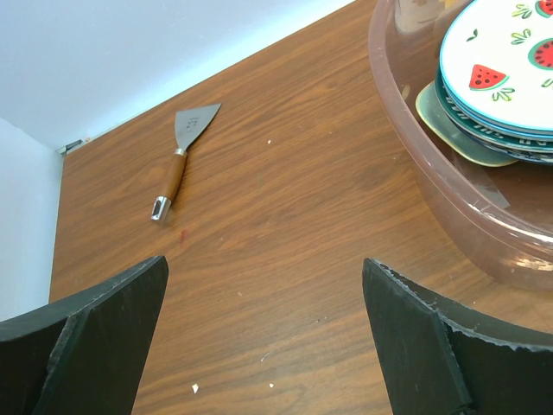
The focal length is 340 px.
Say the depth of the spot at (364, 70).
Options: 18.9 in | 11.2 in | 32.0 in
18.9 in
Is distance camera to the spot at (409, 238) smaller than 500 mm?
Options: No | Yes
Yes
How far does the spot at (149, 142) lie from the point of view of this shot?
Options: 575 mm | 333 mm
575 mm
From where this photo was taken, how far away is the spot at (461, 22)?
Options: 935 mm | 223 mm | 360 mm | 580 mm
360 mm
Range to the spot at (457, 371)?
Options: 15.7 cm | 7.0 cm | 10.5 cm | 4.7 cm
7.0 cm
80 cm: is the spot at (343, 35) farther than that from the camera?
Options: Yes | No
No
